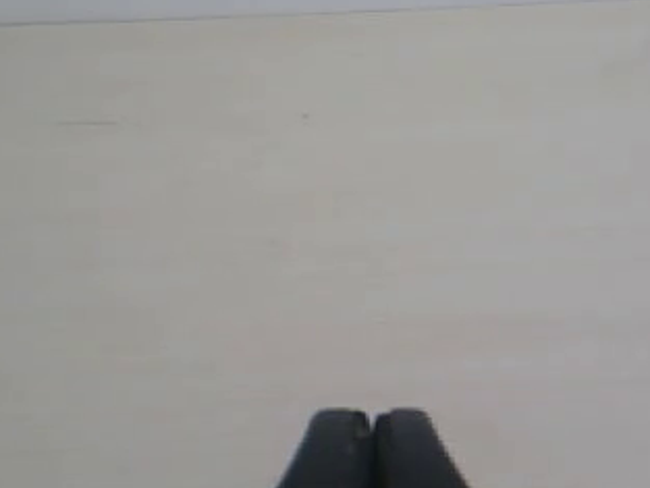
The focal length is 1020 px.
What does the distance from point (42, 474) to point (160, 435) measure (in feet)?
0.133

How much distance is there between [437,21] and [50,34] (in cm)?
24.2

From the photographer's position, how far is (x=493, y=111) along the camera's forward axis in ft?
1.833

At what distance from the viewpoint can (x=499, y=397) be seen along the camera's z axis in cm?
38.1

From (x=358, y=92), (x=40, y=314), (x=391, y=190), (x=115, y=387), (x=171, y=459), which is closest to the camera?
(x=171, y=459)

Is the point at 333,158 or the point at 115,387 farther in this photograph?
the point at 333,158

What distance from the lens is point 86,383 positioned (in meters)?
0.387

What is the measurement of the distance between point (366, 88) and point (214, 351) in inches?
9.14

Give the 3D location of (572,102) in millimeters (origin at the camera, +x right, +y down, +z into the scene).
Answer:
(139, -79, 567)

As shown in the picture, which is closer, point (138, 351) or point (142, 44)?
point (138, 351)

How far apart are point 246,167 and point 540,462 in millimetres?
222

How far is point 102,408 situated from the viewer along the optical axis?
376 millimetres

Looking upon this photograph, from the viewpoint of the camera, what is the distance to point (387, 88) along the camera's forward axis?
58.0 centimetres

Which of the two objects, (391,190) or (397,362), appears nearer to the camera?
(397,362)

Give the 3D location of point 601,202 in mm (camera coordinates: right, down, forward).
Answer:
(133, -20, 487)

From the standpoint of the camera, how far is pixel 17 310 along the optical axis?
0.419m

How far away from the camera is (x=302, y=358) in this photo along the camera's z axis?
0.397 meters

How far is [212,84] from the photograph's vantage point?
58.0 cm

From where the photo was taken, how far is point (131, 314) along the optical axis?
0.417m

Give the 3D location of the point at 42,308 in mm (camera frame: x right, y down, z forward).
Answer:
(-114, 26, 421)

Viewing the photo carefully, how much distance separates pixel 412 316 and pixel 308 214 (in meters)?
0.085

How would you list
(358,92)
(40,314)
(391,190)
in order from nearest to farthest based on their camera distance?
(40,314)
(391,190)
(358,92)

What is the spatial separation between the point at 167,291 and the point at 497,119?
0.218 metres
